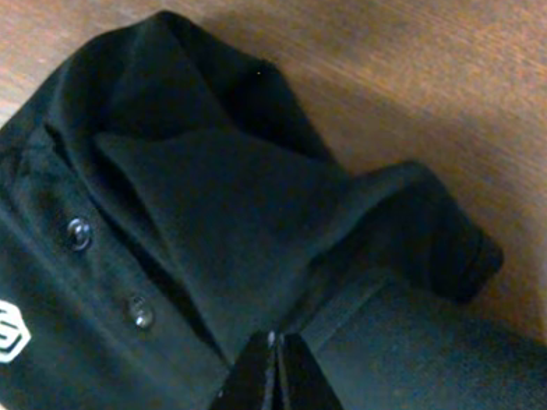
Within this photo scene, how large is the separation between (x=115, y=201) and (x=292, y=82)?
0.297 ft

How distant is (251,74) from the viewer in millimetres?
197

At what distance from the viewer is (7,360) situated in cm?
18.5

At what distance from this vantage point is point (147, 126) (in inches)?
6.75

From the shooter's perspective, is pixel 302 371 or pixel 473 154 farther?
pixel 473 154

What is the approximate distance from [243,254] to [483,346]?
7.6 centimetres

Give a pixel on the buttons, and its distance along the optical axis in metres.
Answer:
[80,230], 0.173 metres

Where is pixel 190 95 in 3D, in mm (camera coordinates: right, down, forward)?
(-32, -43, 176)

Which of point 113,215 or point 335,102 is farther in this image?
point 335,102

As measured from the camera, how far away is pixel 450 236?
0.544 ft

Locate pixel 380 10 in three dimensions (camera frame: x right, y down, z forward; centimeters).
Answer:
(4.4, -8.0, 18.3)

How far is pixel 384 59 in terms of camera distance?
0.604ft

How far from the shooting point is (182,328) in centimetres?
16.0

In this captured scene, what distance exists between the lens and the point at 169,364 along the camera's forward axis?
0.164 metres

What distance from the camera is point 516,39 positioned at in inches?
6.61

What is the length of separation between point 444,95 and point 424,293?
0.083 m

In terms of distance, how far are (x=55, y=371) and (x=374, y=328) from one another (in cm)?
12.7

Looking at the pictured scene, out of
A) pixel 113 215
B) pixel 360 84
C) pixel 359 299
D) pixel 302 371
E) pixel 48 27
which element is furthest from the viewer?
pixel 48 27
